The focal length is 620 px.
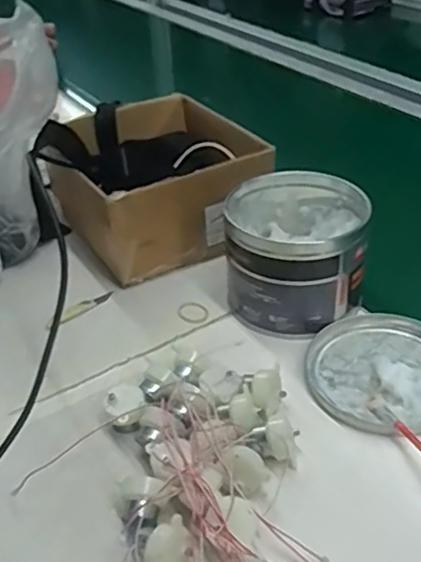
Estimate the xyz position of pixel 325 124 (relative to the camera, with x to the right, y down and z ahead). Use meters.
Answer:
(0.286, -0.385, 1.532)

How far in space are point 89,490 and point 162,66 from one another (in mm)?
1532

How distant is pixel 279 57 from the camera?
1.226m

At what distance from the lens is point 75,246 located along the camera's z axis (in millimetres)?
732

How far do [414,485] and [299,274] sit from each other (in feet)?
0.632

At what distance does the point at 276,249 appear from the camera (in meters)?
0.524

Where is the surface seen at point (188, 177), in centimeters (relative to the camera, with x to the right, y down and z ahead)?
(-2.0, -9.8, 59.7)

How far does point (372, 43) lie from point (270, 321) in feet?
3.957

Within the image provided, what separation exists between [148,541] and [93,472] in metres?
0.092

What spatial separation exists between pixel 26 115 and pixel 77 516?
365 mm

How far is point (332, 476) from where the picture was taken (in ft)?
1.427

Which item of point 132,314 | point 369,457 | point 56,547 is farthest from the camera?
point 132,314

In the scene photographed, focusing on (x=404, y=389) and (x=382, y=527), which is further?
(x=404, y=389)

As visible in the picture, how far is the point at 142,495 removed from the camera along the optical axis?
40.2cm

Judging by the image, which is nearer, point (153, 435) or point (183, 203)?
point (153, 435)

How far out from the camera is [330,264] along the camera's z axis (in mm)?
518

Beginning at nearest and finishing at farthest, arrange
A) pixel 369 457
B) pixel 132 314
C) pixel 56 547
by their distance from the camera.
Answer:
1. pixel 56 547
2. pixel 369 457
3. pixel 132 314

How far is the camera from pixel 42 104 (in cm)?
61.3

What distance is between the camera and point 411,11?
1503mm

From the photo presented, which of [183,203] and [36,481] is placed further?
[183,203]

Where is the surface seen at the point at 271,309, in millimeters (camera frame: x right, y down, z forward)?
(54, 25, 547)

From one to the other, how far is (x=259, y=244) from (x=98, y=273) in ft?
0.915

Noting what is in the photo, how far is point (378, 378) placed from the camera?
49.8cm
